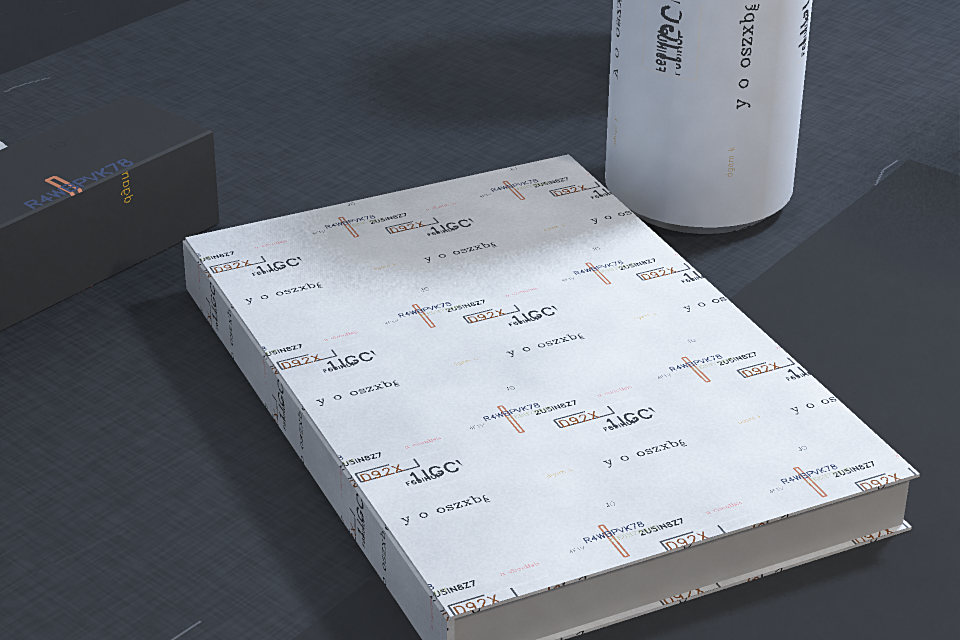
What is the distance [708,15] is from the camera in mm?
645

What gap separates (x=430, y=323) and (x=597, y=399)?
0.207 ft

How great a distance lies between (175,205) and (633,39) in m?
0.164

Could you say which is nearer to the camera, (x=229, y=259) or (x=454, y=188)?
(x=229, y=259)

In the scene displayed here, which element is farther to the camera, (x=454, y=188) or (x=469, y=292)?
(x=454, y=188)

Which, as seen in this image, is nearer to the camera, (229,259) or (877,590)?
(877,590)

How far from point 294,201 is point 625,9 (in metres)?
0.138

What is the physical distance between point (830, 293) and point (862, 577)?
0.481 ft

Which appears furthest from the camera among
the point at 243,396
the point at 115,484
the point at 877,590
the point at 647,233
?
the point at 647,233

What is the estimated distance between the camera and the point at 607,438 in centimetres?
55.7

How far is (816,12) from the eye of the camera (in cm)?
85.7

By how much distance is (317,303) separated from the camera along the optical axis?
61.6 cm

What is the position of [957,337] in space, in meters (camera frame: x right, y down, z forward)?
(0.152, 0.006, 0.638)

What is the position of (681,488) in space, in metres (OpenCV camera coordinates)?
(0.054, 0.045, 0.537)

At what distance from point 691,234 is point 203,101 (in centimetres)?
20.8

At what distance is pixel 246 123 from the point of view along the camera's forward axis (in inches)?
30.08

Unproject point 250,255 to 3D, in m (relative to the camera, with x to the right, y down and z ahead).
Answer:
(-0.073, -0.021, 0.640)

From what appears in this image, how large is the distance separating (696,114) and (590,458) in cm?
16.2

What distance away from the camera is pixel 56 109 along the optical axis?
773 mm

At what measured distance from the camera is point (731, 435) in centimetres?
55.8

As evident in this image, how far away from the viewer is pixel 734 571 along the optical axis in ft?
1.750

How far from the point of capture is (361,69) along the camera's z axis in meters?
0.805

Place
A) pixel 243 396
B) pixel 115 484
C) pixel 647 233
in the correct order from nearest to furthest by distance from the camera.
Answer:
pixel 115 484
pixel 243 396
pixel 647 233
